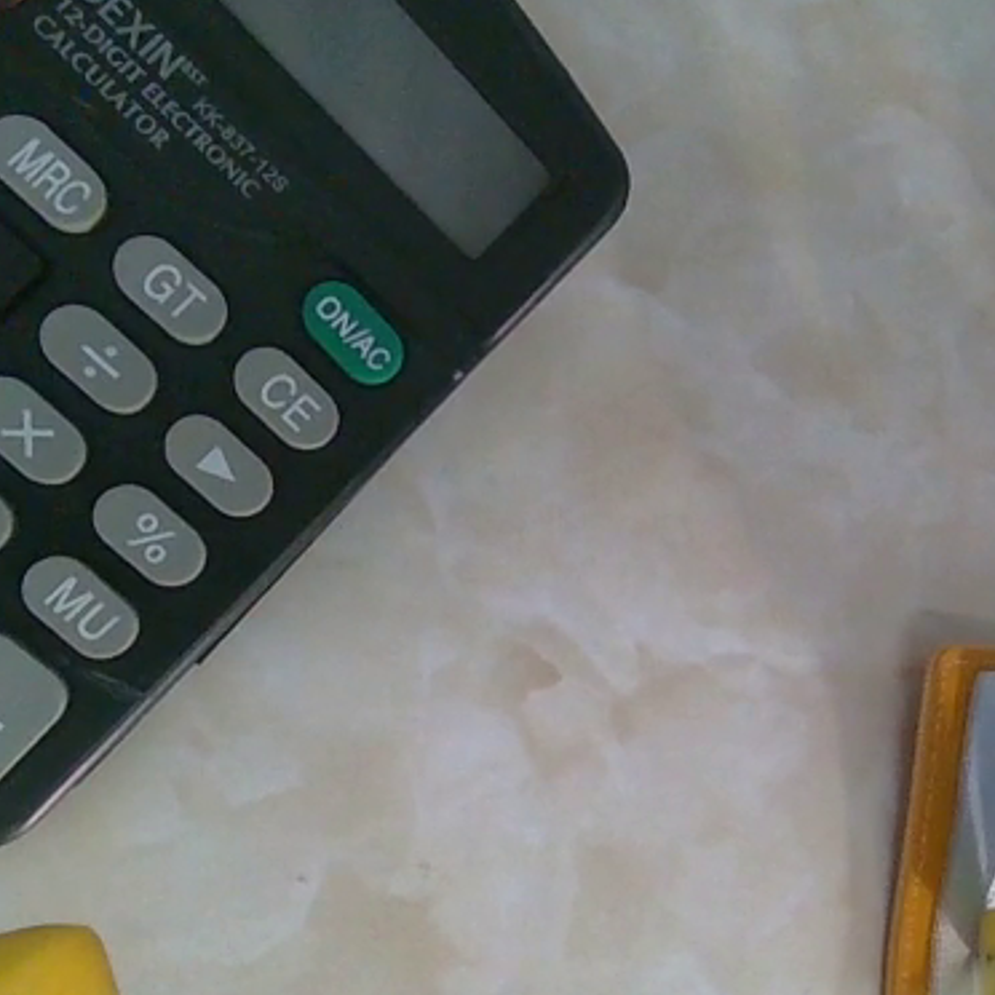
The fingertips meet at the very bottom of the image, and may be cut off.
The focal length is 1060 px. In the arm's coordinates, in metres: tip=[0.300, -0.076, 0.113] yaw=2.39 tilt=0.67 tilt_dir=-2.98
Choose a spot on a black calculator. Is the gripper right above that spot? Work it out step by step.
Black calculator: at (161, 228)
Going straight down, the gripper lands at: (385, 832)
Offset right in the image: about -0.039 m
Offset up in the image: about 0.090 m
Image right, in the arm's axes = (cos(yaw), sin(yaw)) = (cos(2.39), sin(2.39)) = (-0.731, 0.683)
Image up, in the arm's axes = (-sin(yaw), cos(yaw)) = (-0.683, -0.731)
Move = offset right * image right + offset up * image up = -0.039 * (-0.731, 0.683) + 0.090 * (-0.683, -0.731) = (-0.033, -0.092) m
Target = tip + move = (0.300, -0.076) + (-0.033, -0.092) = (0.267, -0.168) m
Distance to move = sqrt((-0.033)^2 + (-0.092)^2) = 0.098 m
Lined up (within 0.02 m)? 0.098 >= 0.02, so no
